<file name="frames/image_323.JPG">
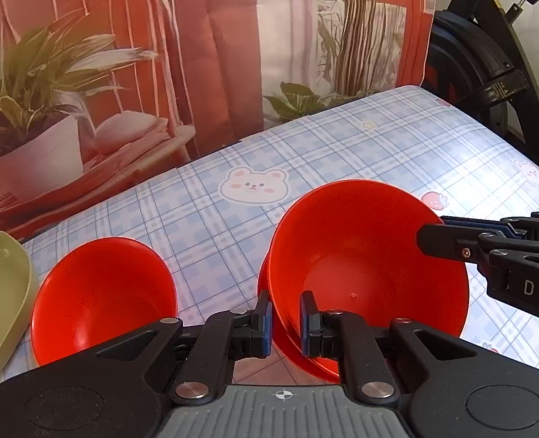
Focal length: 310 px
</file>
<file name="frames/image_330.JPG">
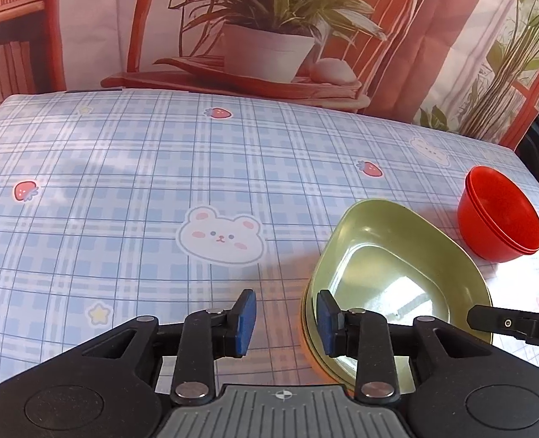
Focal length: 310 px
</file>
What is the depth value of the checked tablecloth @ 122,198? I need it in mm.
244
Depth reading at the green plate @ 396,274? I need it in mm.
222
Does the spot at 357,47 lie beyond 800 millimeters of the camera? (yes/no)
no
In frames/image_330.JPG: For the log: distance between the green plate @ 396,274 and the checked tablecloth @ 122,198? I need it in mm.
228
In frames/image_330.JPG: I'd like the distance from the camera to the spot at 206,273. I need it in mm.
220
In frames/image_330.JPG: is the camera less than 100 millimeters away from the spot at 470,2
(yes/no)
no
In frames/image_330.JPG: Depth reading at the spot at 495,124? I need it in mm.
588
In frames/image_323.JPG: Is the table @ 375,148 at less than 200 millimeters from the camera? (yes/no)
no
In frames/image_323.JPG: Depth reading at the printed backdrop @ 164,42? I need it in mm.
321
